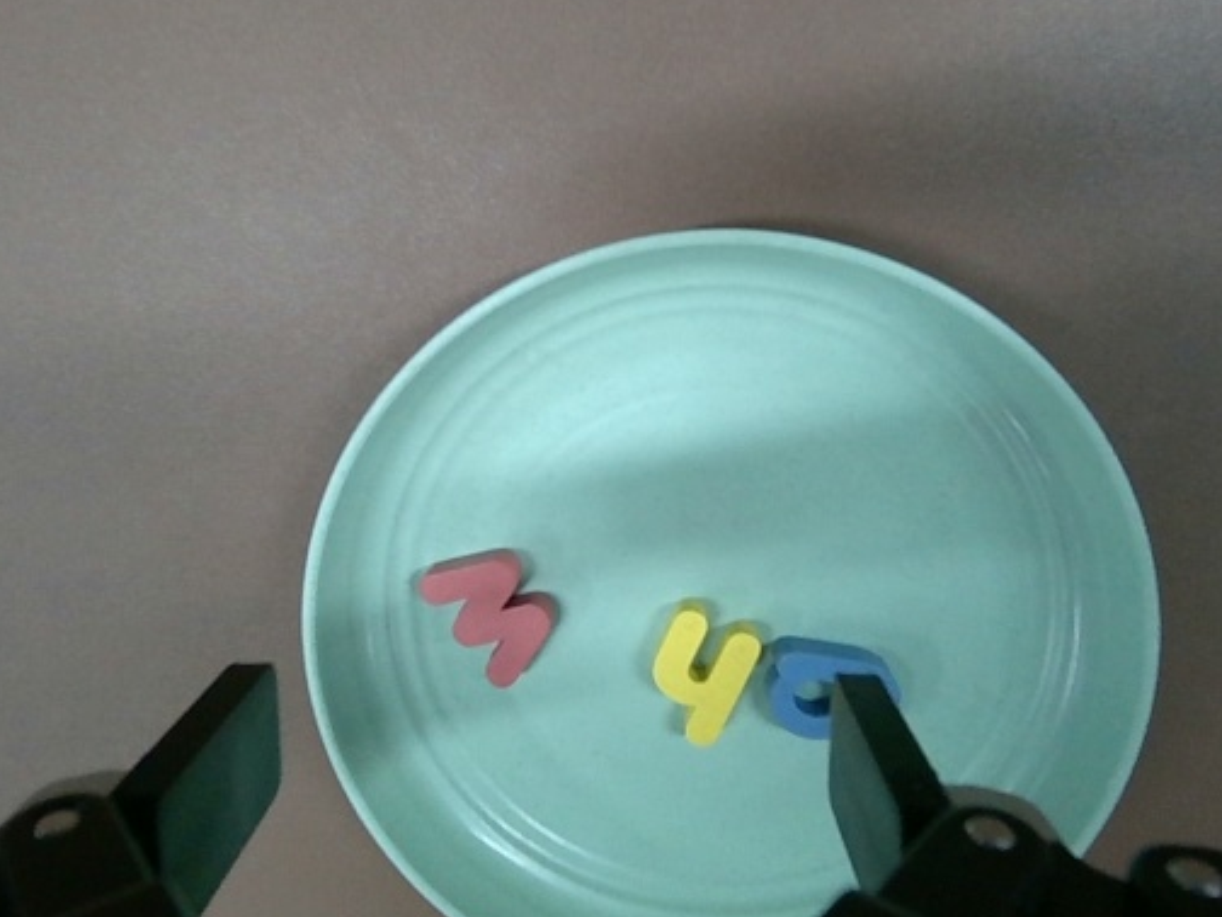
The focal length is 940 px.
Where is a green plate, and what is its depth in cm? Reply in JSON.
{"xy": [924, 428], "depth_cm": 22.7}
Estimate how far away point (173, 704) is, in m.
0.262
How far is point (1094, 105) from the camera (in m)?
0.219
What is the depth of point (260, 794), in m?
0.143
